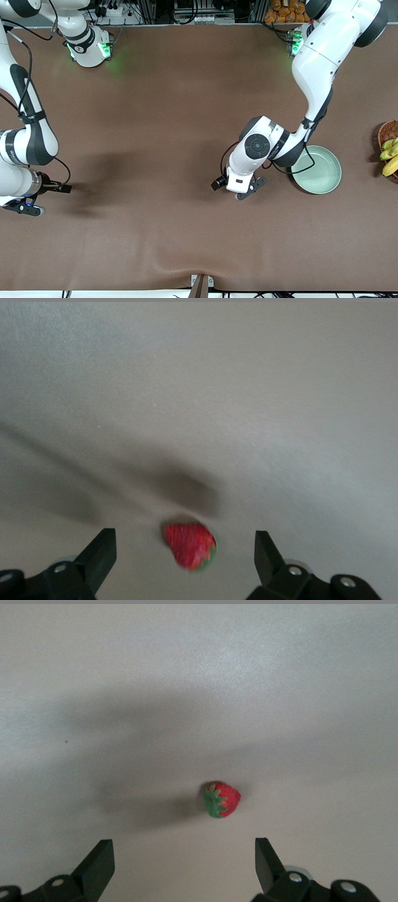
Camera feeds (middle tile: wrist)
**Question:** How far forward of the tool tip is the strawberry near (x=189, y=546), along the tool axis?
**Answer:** Around 8 millimeters forward.

